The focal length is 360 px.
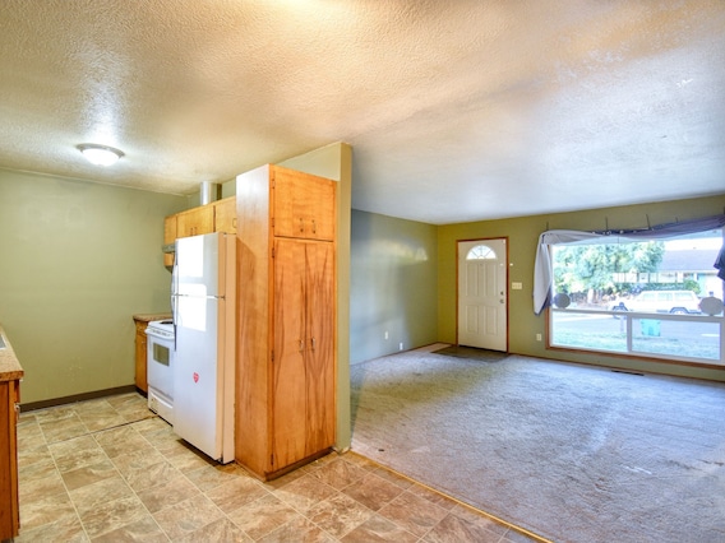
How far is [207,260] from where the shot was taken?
2.71 m

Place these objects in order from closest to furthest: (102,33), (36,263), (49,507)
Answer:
(102,33), (49,507), (36,263)

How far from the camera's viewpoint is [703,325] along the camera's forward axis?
513 centimetres

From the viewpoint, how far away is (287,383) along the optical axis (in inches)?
99.3

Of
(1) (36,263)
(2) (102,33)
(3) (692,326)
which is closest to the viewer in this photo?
(2) (102,33)

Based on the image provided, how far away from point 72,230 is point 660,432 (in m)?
6.16

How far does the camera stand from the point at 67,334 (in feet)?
12.4

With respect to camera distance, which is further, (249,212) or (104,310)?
(104,310)

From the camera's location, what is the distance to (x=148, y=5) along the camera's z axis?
137 cm

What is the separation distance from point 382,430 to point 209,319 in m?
1.82

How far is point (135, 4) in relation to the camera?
1368 mm

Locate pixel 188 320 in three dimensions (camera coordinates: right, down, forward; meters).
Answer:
(-1.42, 0.40, 2.89)

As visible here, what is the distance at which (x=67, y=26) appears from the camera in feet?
4.84

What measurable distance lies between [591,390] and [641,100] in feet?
11.8

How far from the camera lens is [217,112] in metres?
2.32

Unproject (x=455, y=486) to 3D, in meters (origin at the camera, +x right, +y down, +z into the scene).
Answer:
(0.61, 1.44, 2.46)

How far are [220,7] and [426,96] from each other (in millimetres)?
1205

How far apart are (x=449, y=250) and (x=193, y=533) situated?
6.44 m

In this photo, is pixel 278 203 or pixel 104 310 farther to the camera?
pixel 104 310

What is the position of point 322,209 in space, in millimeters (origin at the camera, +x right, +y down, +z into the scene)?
(-311, -469, 2754)

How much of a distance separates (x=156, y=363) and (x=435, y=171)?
3399 mm

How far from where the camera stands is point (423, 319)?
7.16 metres

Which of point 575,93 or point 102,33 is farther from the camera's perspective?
point 575,93
